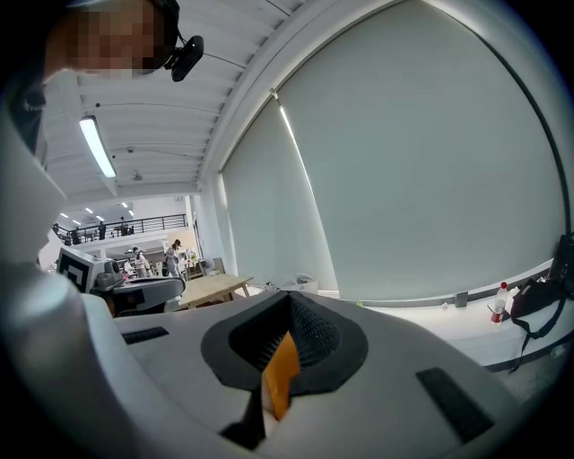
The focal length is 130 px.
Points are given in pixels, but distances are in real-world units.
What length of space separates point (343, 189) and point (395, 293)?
73.1 centimetres

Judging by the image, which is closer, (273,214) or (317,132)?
(317,132)

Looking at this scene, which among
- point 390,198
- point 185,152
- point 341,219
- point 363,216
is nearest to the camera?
point 390,198

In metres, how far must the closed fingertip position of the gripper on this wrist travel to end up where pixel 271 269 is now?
1.585

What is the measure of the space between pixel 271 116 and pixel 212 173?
64.45 inches

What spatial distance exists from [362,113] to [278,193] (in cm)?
94.7

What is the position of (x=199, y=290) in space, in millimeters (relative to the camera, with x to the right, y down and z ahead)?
(-998, 737, 1286)

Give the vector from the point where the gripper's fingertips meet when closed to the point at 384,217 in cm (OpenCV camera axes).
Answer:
(54.5, -9.3, 56.7)

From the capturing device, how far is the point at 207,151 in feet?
6.441

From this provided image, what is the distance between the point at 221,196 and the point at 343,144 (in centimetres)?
216.6

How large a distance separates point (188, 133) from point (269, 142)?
4.602 ft

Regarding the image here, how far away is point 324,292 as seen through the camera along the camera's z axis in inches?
44.29

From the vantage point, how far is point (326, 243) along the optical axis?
3.397ft

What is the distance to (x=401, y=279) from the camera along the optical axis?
0.629 m

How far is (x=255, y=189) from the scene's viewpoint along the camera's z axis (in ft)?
5.170

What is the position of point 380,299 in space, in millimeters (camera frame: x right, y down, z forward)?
(601, 492, 722)

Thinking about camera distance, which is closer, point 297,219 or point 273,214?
point 297,219

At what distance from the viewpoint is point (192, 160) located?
2.165 meters

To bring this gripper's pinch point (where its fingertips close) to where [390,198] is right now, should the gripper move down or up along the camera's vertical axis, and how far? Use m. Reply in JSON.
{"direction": "up", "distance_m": 0.195}

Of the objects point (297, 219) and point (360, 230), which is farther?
point (297, 219)

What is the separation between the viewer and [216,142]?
1.739 metres

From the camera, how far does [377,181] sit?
0.670m

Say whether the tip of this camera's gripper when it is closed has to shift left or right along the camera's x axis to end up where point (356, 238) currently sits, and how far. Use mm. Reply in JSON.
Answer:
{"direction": "right", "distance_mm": 437}

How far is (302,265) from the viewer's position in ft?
4.065

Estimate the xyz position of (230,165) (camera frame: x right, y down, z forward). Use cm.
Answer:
(-90.5, -93.3, 195.6)

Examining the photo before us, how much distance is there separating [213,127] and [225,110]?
460 millimetres

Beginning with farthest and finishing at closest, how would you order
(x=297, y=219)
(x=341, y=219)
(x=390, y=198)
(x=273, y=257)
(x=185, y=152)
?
(x=185, y=152) → (x=273, y=257) → (x=297, y=219) → (x=341, y=219) → (x=390, y=198)
